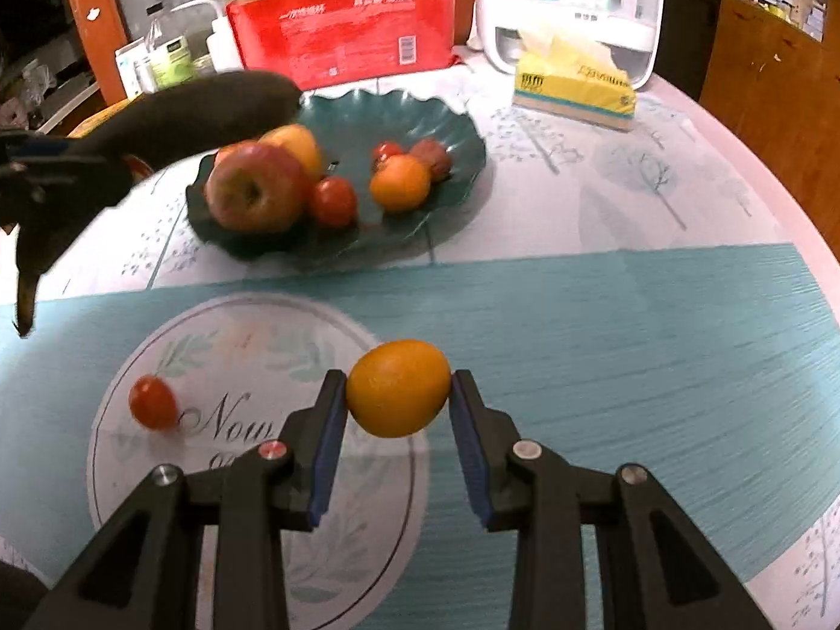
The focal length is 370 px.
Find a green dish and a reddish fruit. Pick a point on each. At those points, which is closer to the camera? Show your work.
Green dish: at (460, 147), depth ~ 26.9 cm
Reddish fruit: at (433, 157), depth ~ 23.9 cm
Compare the depths: 23.9 < 26.9
Closer to the camera: reddish fruit
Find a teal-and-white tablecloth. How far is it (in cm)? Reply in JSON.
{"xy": [638, 315], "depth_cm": 18.3}
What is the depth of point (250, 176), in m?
0.196
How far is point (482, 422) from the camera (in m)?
0.087
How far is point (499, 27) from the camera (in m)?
0.366
